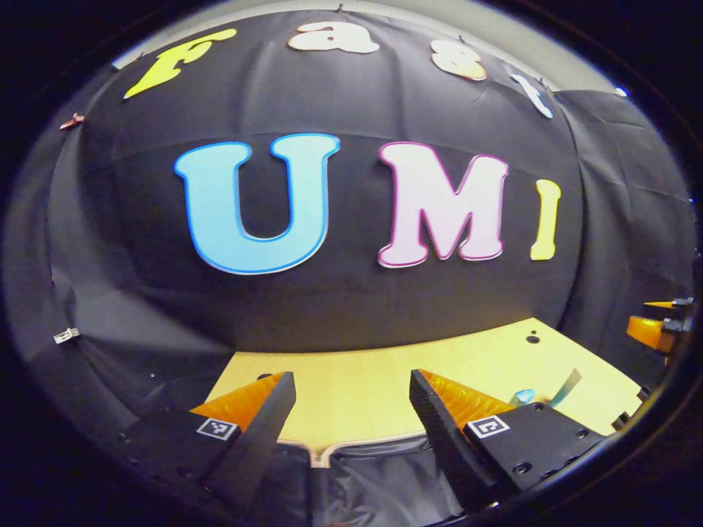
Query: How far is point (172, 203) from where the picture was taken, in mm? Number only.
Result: 390
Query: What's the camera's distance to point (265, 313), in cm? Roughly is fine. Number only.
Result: 55
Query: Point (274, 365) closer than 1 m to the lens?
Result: Yes.
